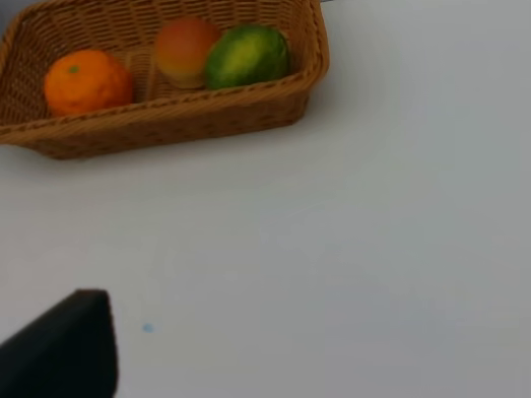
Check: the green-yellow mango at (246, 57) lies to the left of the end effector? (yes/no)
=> Yes
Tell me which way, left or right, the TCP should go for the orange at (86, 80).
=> Left
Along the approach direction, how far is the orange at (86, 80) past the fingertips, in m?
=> 0.394 m
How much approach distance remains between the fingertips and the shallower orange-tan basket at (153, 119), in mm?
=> 353 mm
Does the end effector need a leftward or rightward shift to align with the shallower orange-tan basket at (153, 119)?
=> Left
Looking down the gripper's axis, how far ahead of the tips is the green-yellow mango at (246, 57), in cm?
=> 39.8 cm
